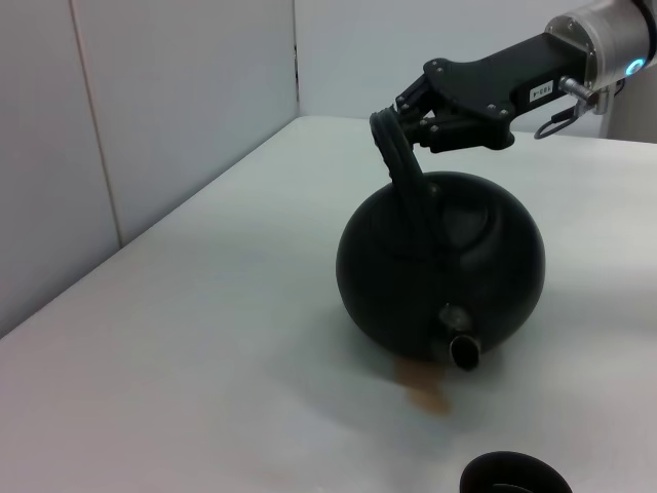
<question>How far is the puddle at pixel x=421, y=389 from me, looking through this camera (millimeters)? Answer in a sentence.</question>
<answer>In this image, the depth of the puddle at pixel x=421, y=389 is roughly 392 mm.</answer>
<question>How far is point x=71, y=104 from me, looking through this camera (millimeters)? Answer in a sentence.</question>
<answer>In this image, the depth of point x=71, y=104 is roughly 492 mm.</answer>
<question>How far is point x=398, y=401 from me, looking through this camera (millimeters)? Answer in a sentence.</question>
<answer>In this image, the depth of point x=398, y=401 is roughly 384 mm.</answer>
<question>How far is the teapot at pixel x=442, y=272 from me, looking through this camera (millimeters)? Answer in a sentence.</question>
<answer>In this image, the depth of the teapot at pixel x=442, y=272 is roughly 357 mm.</answer>
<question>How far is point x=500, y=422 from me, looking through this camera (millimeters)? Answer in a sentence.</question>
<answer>In this image, the depth of point x=500, y=422 is roughly 366 mm.</answer>
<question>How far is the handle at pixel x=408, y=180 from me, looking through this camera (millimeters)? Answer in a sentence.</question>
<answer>In this image, the depth of the handle at pixel x=408, y=180 is roughly 354 mm.</answer>
